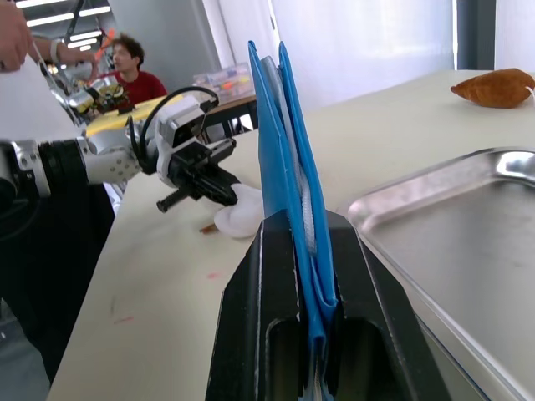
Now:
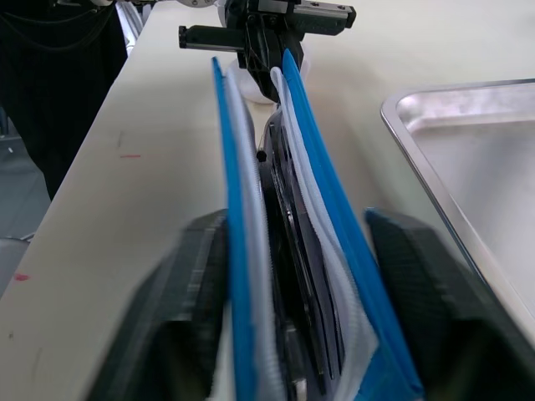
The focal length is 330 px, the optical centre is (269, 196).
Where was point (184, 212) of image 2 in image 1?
[181, 363]
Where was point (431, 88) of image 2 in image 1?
[373, 189]
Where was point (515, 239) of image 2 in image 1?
[484, 306]
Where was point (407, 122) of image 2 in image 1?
[362, 223]
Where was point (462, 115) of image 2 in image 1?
[407, 204]
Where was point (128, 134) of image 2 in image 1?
[120, 296]
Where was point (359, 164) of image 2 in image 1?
hidden
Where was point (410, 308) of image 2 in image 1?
on the gripper
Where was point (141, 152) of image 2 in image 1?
[134, 312]
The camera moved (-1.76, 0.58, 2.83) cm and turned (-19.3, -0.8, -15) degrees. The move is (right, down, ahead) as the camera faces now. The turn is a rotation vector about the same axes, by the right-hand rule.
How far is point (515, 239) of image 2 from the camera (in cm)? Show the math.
Match in image 1: (484, 306)
Lens distortion: small
With the camera's turn undone = (484, 306) rotated by (19.3, 0.8, 15) degrees = (454, 241)
Disparity in x = 454 - 515 = -61 px
Pixels from centre = 454 - 269 = 185 px
Depth = (focal length * move right - pixels from centre * move ahead) / disparity = (330 * (-1.76) - 185 * 2.83) / (-61) = (-580.8 - 523.55) / (-61) = -1104.35 / (-61) = 18.1 cm
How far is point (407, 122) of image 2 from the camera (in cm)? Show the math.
Match in image 1: (362, 223)
Lens distortion: small
With the camera's turn undone = (362, 223) rotated by (19.3, 0.8, 15) degrees = (373, 136)
Disparity in x = 373 - 407 = -34 px
Pixels from centre = 373 - 269 = 104 px
Depth = (focal length * move right - pixels from centre * move ahead) / disparity = (330 * (-1.76) - 104 * 2.83) / (-34) = (-580.8 - 294.32) / (-34) = -875.12 / (-34) = 25.7 cm
